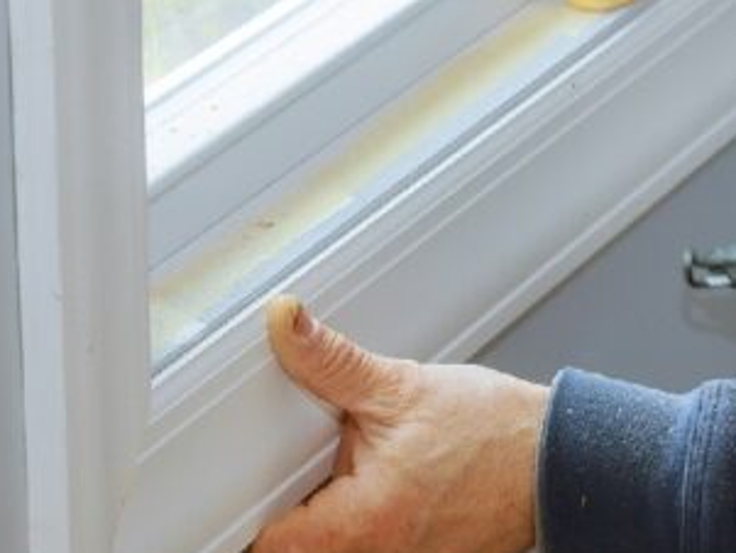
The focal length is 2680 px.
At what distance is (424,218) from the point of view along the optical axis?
4.90 ft

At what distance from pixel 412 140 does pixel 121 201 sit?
1.10ft

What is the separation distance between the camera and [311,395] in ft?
4.63

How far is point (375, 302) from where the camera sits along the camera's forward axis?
147cm

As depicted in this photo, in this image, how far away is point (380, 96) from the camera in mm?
1575

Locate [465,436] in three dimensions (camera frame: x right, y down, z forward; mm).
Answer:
(49, 80, 1346)

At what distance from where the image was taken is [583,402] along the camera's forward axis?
4.34 feet

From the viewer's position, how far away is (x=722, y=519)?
4.17 feet

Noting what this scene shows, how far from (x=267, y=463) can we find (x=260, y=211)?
0.51ft

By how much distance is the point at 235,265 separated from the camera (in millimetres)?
1408

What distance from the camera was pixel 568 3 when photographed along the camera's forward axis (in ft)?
5.67

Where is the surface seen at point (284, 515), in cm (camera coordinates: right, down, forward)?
(-4, 12, 141)

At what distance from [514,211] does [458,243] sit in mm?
67

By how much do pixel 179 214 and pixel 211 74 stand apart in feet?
0.37

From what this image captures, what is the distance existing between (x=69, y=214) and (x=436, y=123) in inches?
15.9

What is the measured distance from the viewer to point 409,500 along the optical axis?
1.36 meters

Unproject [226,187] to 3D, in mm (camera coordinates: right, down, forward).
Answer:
(-77, -48, 1451)
